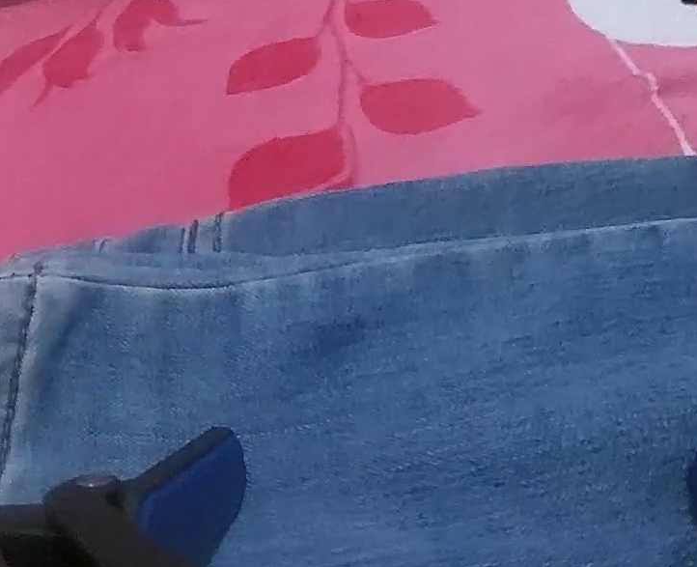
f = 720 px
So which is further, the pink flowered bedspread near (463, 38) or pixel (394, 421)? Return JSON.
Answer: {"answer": "pink flowered bedspread near (463, 38)"}
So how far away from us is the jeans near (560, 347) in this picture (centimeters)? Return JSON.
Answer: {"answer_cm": 16.6}
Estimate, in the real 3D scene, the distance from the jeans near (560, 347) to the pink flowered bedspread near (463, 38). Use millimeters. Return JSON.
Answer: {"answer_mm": 228}
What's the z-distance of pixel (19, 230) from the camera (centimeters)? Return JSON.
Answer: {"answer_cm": 27.1}
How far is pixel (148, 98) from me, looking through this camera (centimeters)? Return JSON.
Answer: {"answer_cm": 33.5}
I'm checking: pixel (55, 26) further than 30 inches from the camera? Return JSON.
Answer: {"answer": false}
